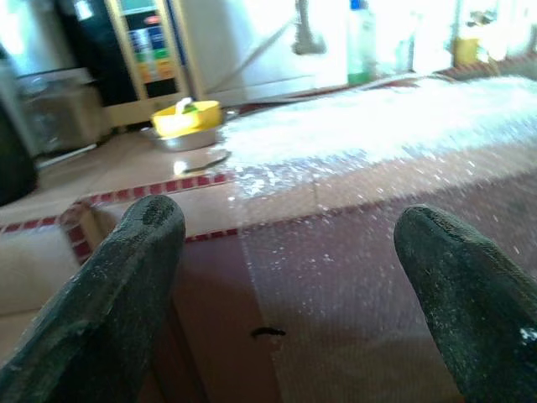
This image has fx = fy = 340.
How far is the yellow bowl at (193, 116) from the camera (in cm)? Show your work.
Actual size ≈ 11.0 cm
Edges: (153, 125), (221, 111)
Apparent size = √((221 - 153)² + (125 - 111)²) = 69 px
Depth = focal length · actual size / apparent size = 340 · 11.0 / 69 = 54.2 cm
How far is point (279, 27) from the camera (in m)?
0.86
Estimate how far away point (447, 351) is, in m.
0.07
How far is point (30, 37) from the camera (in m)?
0.59
